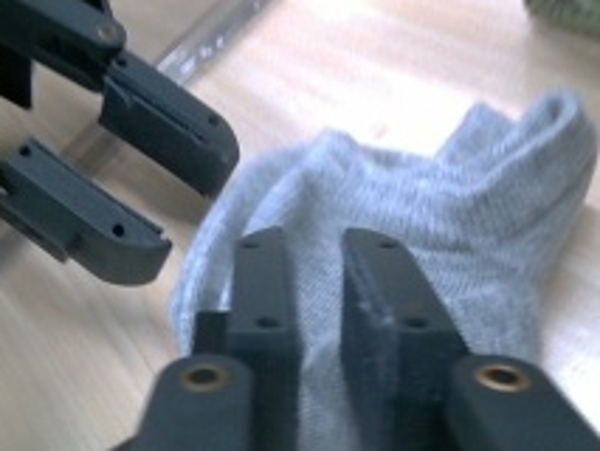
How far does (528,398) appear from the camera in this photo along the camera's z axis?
0.215 ft

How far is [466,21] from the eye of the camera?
0.611 ft

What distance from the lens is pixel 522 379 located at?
69mm

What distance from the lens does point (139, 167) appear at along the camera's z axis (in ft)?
0.667

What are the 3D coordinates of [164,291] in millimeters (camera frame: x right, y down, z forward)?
(-39, 19, 171)

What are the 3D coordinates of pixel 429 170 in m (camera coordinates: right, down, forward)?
(0.024, -0.010, 0.119)

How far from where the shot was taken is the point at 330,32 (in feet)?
0.675

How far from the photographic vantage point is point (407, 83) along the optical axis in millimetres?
182

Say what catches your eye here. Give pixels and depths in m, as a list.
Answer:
- grey sock (426,207): 0.109 m

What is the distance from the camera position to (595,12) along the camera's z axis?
0.520 feet

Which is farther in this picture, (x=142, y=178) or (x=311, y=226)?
(x=142, y=178)

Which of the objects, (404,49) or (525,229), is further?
(404,49)

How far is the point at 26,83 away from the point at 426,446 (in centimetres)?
16.4

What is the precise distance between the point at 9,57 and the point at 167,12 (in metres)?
0.086

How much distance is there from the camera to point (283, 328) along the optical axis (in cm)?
7.4

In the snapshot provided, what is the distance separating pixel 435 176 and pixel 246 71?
0.368ft

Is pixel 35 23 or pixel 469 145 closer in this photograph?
pixel 469 145
